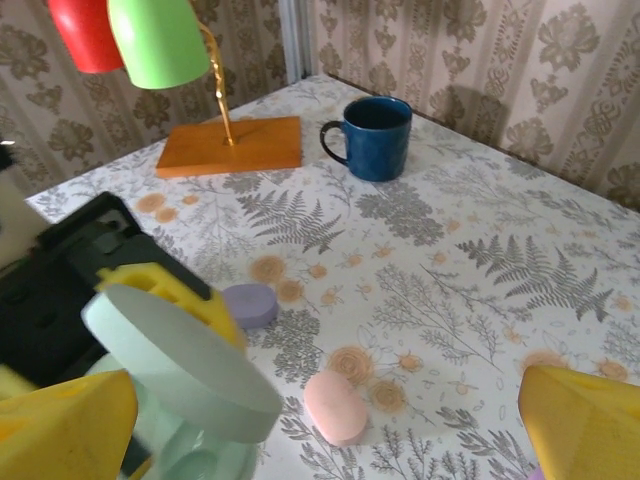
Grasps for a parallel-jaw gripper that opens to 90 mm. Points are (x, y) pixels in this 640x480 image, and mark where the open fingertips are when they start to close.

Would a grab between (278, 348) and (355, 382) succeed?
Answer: No

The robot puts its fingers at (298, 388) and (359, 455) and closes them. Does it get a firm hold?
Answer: Yes

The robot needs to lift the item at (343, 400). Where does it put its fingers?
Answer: [[304, 373], [371, 457]]

